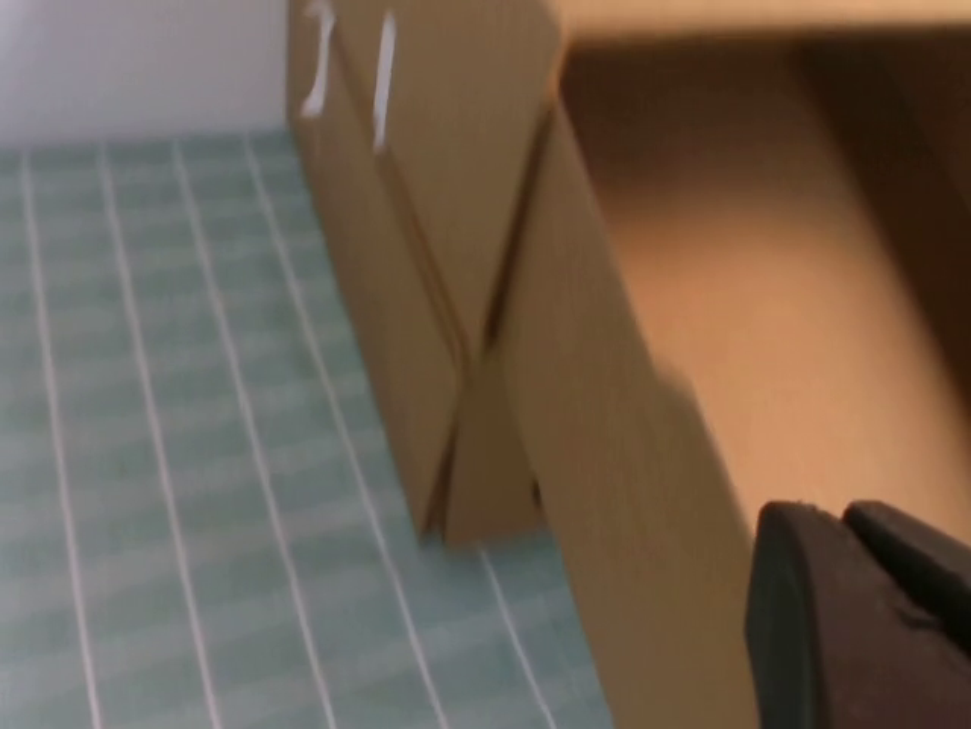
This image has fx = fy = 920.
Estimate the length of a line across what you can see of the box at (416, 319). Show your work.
Physical size ≈ 28.3 cm
Edges: (331, 49), (486, 538)
Size in pixels = sqrt((486 - 331)^2 + (538 - 49)^2) = 513 px
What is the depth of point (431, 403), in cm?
42.0
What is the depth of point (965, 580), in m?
0.093
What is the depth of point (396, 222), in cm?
43.7
